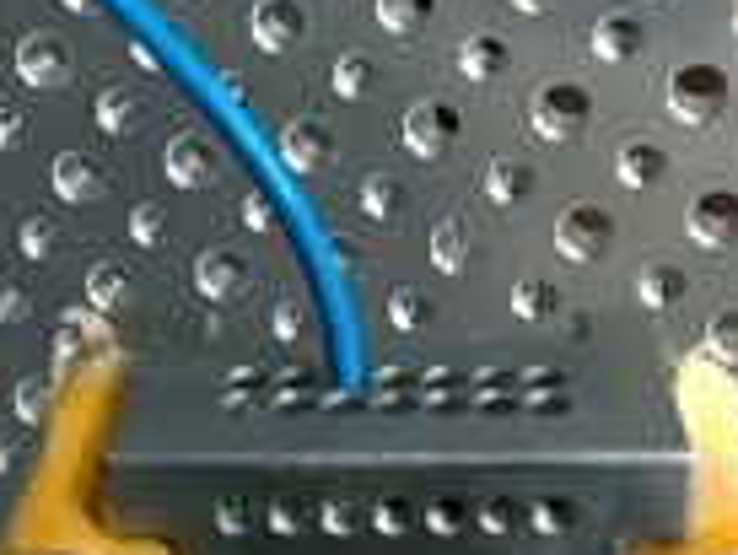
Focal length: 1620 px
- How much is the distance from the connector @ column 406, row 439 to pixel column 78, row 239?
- About 7 inches.
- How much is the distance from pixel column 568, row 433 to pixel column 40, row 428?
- About 7 inches.
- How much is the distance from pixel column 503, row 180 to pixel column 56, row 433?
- About 5 inches.
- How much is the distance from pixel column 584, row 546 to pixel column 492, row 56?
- About 6 inches.
